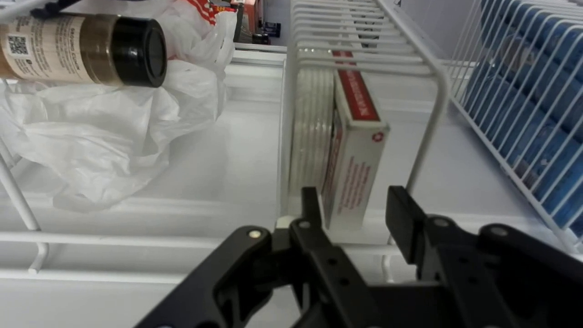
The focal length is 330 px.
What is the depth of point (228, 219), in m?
0.234
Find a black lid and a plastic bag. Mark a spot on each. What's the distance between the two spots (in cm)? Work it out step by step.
Black lid: at (138, 42), depth ≈ 20.3 cm
Plastic bag: at (96, 130), depth ≈ 20.1 cm
Difference across the image ≈ 5.9 cm
Depth difference = 20.3 − 20.1 = 0.2 cm
Straight-line distance = √(difference across the image² + depth difference²) = √(5.9² + 0.2²) = 5.9 cm
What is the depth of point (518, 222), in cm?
25.3
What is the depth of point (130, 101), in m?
0.231
